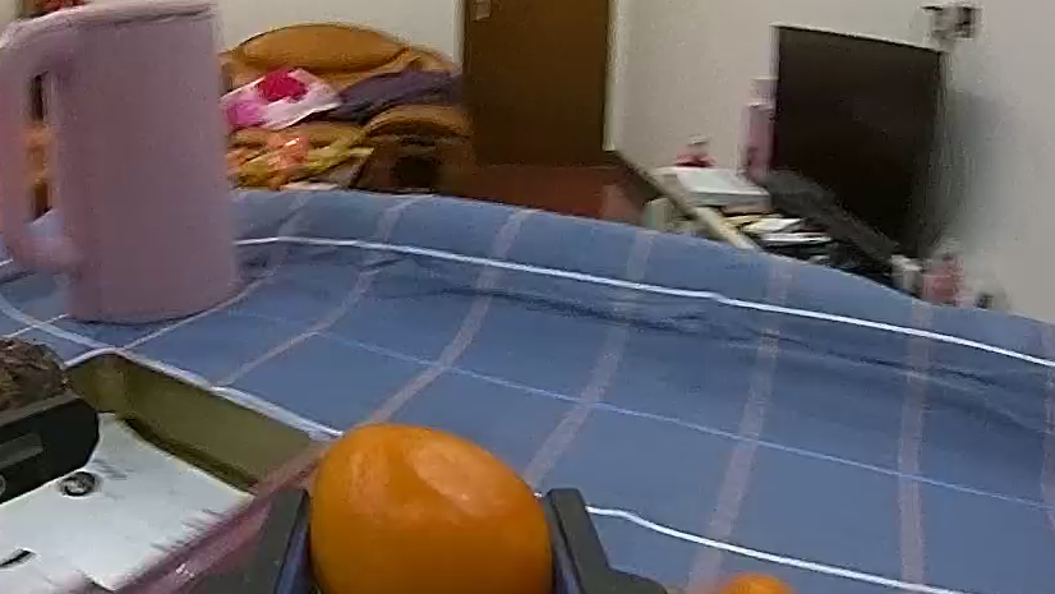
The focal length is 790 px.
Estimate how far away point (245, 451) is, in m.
0.328
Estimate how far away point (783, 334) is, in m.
0.409
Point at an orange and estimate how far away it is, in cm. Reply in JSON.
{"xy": [428, 538], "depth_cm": 9.8}
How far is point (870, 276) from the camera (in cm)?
147.5
